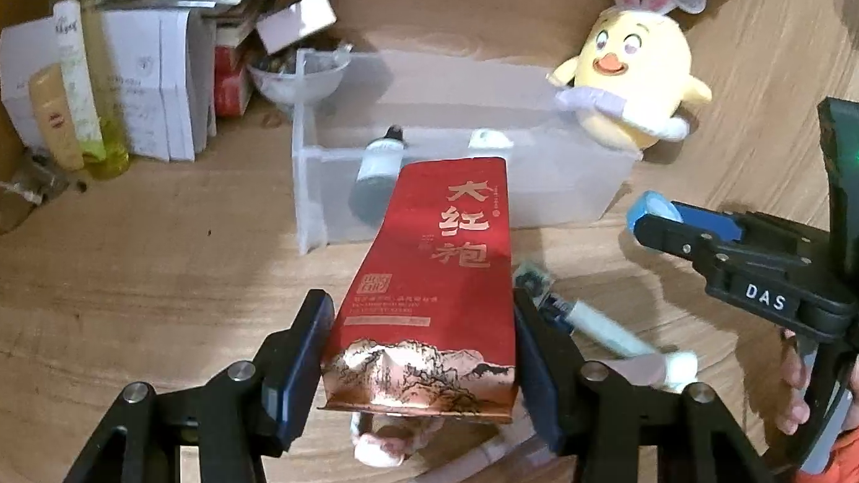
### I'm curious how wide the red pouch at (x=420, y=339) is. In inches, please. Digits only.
2.0

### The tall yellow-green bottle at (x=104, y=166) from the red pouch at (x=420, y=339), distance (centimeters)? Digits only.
31.1

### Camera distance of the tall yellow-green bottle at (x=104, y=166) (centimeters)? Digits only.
24.1

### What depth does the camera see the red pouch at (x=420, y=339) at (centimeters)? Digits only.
9.8

